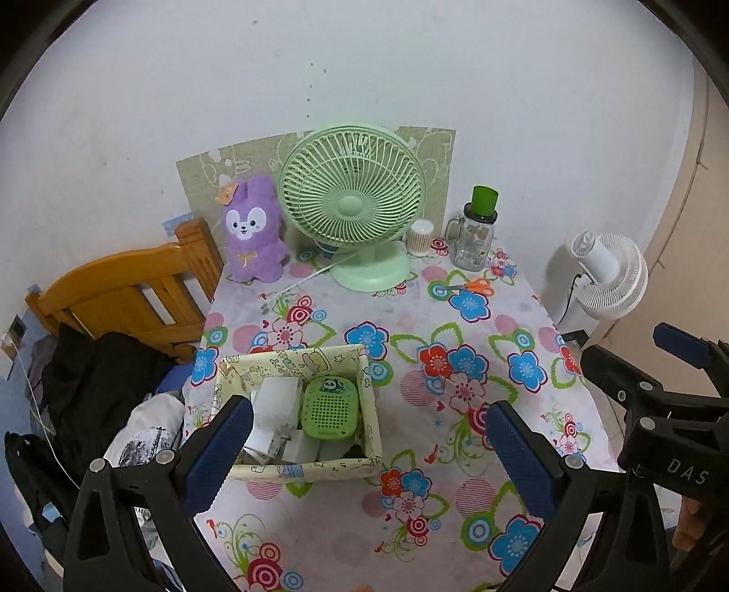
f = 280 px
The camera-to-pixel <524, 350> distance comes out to 45.6 cm.
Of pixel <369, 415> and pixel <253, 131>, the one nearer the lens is pixel <369, 415>.
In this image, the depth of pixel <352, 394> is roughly 36.5 cm.
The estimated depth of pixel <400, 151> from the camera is 32.2 cm.
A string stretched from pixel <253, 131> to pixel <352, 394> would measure 51.3 cm.
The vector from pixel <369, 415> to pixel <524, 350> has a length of 33.0 cm.
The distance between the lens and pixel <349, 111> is 43.2 cm.
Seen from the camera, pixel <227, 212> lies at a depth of 49.3 cm.
